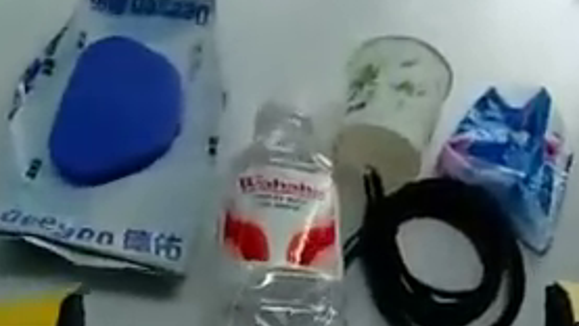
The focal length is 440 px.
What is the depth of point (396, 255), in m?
0.221
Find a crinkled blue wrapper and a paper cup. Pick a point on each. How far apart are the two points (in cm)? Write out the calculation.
Crinkled blue wrapper: pixel (506, 147), depth ≈ 31.1 cm
Paper cup: pixel (400, 78), depth ≈ 25.9 cm
Offset in the image plane ≈ 10.9 cm
Depth offset = 31.1 - 25.9 = 5.2 cm
Total distance = √(offset in the image plane² + depth offset²) = √(10.9² + 5.2²) = 12.1 cm
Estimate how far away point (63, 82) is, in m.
0.246
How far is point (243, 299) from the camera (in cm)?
14.7
